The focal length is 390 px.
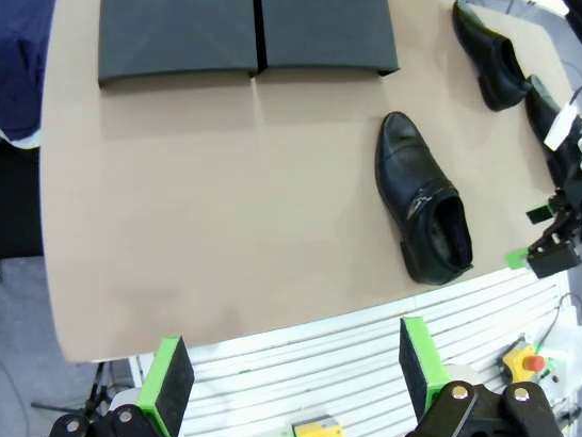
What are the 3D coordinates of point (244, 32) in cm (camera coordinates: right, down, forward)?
(-6.2, -25.2, 48.2)

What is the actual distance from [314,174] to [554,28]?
10.153ft

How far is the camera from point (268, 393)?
61.6cm

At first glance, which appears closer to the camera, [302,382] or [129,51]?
[129,51]

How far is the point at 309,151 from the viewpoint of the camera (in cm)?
56.0

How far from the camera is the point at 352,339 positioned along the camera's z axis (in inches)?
26.56

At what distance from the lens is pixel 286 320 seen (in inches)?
19.95

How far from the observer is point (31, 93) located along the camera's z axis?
0.787 m

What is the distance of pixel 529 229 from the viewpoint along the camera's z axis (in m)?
0.668

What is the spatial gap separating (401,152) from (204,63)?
31.0 centimetres

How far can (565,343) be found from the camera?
717mm

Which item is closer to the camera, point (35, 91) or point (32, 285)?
point (35, 91)

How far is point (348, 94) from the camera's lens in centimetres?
59.8

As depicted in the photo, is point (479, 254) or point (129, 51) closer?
point (129, 51)

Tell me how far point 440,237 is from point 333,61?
0.967 feet

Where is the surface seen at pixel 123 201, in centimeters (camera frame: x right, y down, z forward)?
(-21.9, -2.2, 47.4)

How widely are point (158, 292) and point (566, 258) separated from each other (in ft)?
1.572

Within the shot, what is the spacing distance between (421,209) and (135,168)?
0.389m

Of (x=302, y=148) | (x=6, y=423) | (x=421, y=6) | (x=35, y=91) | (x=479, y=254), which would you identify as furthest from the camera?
(x=6, y=423)

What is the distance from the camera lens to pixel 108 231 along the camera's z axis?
1.515 ft

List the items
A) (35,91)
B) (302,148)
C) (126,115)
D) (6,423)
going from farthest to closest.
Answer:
(6,423)
(35,91)
(302,148)
(126,115)

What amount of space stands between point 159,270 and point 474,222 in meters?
0.517

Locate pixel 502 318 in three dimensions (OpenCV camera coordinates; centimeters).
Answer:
(48.5, 22.6, 77.6)
